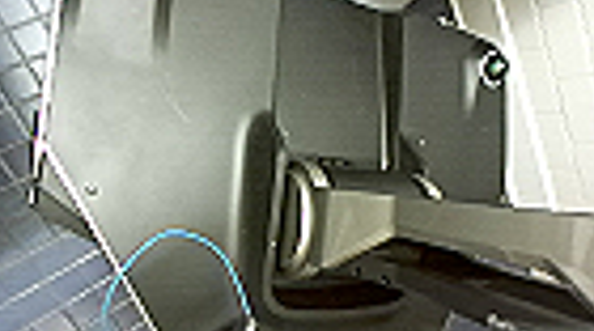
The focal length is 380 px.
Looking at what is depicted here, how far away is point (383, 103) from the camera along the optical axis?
0.533 meters

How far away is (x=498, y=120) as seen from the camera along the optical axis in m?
0.598

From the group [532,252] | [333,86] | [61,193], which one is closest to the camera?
[532,252]

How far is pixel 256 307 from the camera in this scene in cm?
40.4

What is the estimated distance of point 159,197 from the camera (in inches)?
15.04

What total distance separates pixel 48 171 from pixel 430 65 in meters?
0.486

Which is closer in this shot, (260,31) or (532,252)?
(532,252)

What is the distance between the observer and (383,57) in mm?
540

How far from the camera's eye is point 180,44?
0.406 meters

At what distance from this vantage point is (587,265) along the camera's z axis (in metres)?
0.180

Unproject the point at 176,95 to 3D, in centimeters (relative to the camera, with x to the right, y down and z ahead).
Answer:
(-12.6, -7.3, 39.9)

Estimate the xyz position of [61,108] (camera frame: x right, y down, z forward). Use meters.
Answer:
(-0.220, -0.053, 0.355)

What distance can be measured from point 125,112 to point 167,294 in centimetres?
18.7

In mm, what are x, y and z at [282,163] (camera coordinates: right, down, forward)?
(-16, -2, 403)

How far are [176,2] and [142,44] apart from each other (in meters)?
0.060

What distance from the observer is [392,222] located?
289mm

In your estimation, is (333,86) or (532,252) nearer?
(532,252)

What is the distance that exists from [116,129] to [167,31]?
115 millimetres

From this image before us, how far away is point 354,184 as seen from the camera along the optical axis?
381mm

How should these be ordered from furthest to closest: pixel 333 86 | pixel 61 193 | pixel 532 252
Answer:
pixel 333 86 → pixel 61 193 → pixel 532 252

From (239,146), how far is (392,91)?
0.777 ft

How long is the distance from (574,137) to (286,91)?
2.422 feet
